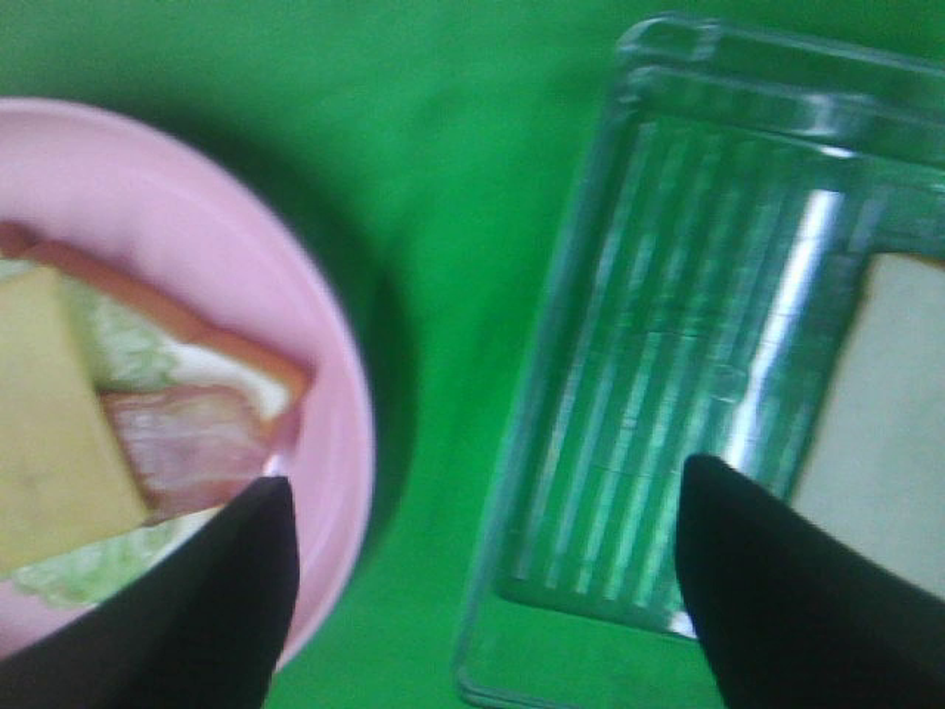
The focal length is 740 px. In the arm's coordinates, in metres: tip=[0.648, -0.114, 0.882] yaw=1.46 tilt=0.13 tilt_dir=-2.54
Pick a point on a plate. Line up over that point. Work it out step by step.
Plate: at (104, 183)
Going straight down, the gripper lands at: (499, 320)
Offset right in the picture ≈ -0.128 m
Offset up in the picture ≈ 0.043 m
Picture right, in the arm's axes = (cos(yaw), sin(yaw)) = (cos(1.46), sin(1.46)) = (0.111, 0.994)
Picture up, in the arm's axes = (-sin(yaw), cos(yaw)) = (-0.994, 0.111)
Move = offset right × picture right + offset up × picture up = -0.128 × (0.111, 0.994) + 0.043 × (-0.994, 0.111) = (-0.057, -0.122) m
Target = tip + move = (0.648, -0.114) + (-0.057, -0.122) = (0.591, -0.236) m
Distance to move = √((-0.057)² + (-0.122)²) = 0.135 m
Lined up already (within 0.02 m)? 0.135 ≥ 0.02, so no
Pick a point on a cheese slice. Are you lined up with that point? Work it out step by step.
Cheese slice: at (70, 495)
Going straight down, the gripper lands at: (499, 320)
Offset right in the picture ≈ -0.134 m
Offset up in the picture ≈ -0.052 m
Picture right, in the arm's axes = (cos(yaw), sin(yaw)) = (cos(1.46), sin(1.46)) = (0.111, 0.994)
Picture up, in the arm's axes = (-sin(yaw), cos(yaw)) = (-0.994, 0.111)
Move = offset right × picture right + offset up × picture up = -0.134 × (0.111, 0.994) + (-0.052) × (-0.994, 0.111) = (0.037, -0.139) m
Target = tip + move = (0.648, -0.114) + (0.037, -0.139) = (0.685, -0.253) m
Distance to move = √(0.037² + (-0.139)²) = 0.144 m
Lined up (within 0.02 m)? 0.144 ≥ 0.02, so no
